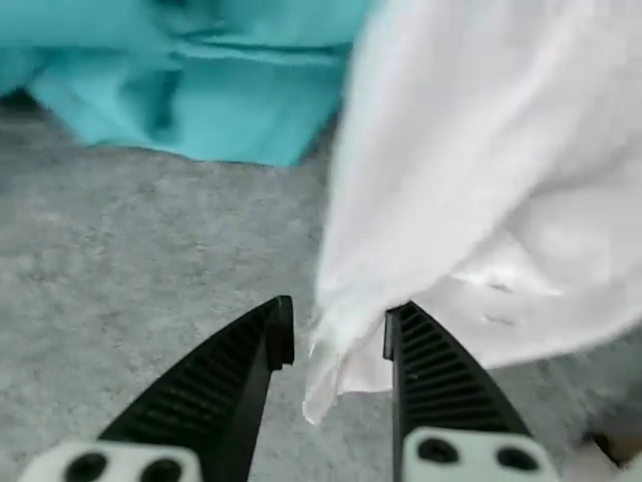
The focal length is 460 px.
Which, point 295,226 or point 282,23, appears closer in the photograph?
point 282,23

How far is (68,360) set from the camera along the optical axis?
19.9 cm

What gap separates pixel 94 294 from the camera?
0.185m

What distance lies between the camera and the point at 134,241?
17.4cm

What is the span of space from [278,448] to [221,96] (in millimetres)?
148

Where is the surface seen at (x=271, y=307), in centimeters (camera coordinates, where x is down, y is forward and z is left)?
(2.0, 12.8, 1.0)

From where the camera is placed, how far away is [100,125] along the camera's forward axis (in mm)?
137

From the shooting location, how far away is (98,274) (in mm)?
181

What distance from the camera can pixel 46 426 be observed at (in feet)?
0.704

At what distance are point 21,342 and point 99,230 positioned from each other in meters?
0.071

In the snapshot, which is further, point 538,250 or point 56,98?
point 538,250

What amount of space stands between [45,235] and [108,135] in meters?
0.064

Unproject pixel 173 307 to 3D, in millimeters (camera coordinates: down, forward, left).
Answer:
(28, 182, 54)

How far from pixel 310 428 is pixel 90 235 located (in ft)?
0.387

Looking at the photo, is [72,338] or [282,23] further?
[72,338]

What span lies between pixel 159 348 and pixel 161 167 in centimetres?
7.7

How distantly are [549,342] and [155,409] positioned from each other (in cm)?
13.6

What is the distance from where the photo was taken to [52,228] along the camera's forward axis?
0.582 feet

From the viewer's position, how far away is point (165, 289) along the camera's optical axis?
18.0 cm

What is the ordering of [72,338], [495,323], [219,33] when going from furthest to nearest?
[72,338] → [495,323] → [219,33]

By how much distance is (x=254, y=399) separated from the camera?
10.4cm

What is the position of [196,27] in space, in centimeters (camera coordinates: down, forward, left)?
(-5.0, 10.9, 2.7)

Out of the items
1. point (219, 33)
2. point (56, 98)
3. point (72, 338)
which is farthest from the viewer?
point (72, 338)
